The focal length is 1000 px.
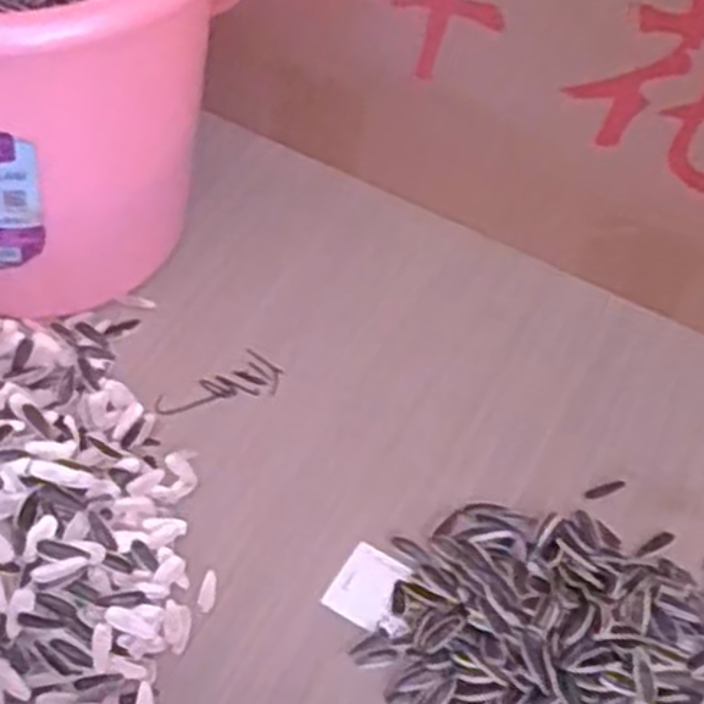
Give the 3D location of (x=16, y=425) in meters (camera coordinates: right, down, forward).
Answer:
(-0.158, 0.034, 0.458)

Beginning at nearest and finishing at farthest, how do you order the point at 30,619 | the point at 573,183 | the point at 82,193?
the point at 30,619 → the point at 82,193 → the point at 573,183

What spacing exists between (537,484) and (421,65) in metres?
0.23

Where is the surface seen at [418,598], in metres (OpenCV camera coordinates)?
(0.030, 0.114, 0.462)

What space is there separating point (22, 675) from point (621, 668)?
0.26 meters

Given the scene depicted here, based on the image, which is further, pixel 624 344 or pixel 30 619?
pixel 624 344

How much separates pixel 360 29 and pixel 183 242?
0.15 meters

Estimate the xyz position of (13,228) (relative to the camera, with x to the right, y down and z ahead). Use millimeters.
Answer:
(-162, -59, 475)

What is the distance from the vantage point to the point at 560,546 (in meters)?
0.49

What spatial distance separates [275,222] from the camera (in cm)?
61.1

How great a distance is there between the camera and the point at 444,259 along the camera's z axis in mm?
618

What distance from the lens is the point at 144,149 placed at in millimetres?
492

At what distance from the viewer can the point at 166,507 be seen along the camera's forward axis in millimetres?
472

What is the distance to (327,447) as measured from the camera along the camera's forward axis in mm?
516

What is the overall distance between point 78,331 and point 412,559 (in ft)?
0.70

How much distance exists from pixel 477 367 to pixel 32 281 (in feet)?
0.80

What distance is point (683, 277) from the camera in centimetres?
58.4

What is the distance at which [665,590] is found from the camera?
1.564ft

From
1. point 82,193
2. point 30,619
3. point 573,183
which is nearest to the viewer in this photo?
point 30,619

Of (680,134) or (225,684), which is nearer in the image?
(225,684)

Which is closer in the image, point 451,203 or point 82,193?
point 82,193

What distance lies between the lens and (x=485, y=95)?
56.9 cm

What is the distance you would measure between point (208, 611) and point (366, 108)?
307 millimetres
